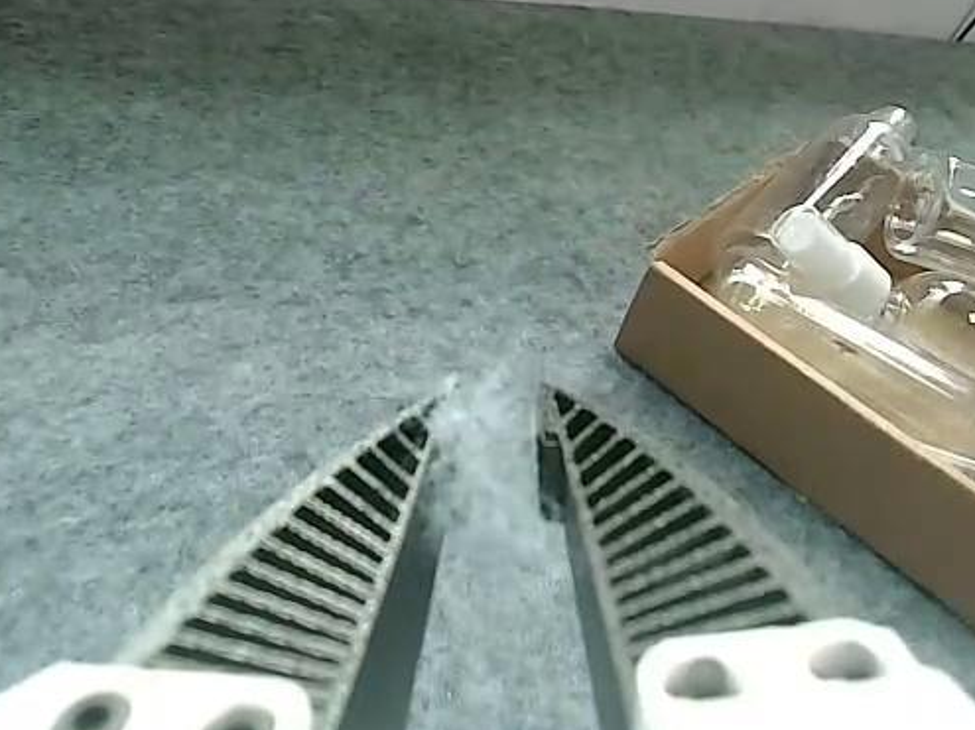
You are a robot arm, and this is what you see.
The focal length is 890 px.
Operator: Please estimate the real-world length of the cap @ (834, 264), taking its longest visible dimension. I need it in centimetres. Format: JSON
Robot: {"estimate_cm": 4.7}
Operator: Quick check: the cap @ (834, 264) wider than 1 centimeter? Format: JSON
Robot: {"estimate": true}
Operator: How far away from the viewer does the cap @ (834, 264) sit, in centimetres? Format: JSON
Robot: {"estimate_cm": 29.0}
